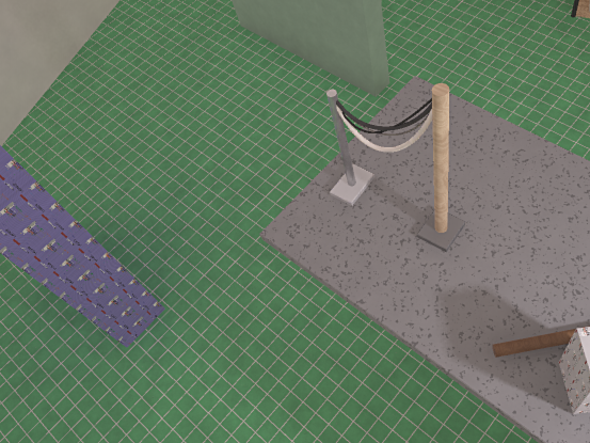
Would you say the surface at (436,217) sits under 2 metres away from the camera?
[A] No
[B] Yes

B

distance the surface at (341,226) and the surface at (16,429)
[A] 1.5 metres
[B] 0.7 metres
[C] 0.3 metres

A

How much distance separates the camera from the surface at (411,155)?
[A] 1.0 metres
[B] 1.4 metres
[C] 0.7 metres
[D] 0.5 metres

B

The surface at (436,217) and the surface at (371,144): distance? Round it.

0.2 metres.

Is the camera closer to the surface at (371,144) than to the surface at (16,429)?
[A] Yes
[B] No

A

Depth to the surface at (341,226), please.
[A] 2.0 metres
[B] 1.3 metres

B

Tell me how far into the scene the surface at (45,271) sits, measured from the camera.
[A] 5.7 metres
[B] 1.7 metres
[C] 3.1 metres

B

